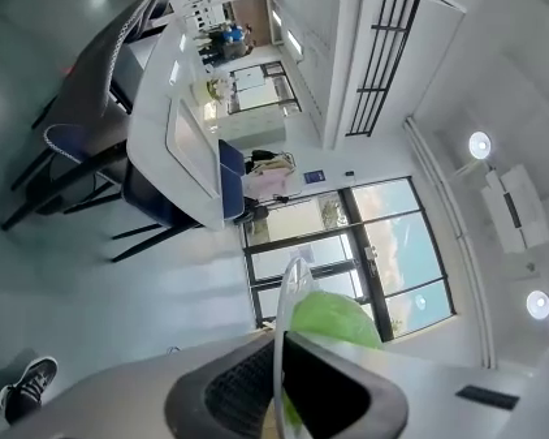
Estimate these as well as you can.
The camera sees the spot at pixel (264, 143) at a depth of 4.9 meters.
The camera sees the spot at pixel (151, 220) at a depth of 1.4 meters.
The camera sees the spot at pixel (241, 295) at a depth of 3.4 meters.
